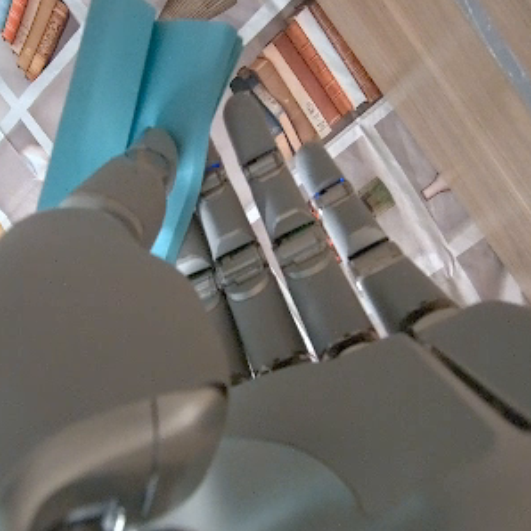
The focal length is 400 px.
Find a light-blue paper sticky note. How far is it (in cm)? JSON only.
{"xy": [154, 70], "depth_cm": 13.4}
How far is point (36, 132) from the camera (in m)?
0.58
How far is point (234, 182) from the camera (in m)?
0.54
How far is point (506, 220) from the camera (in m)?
0.39
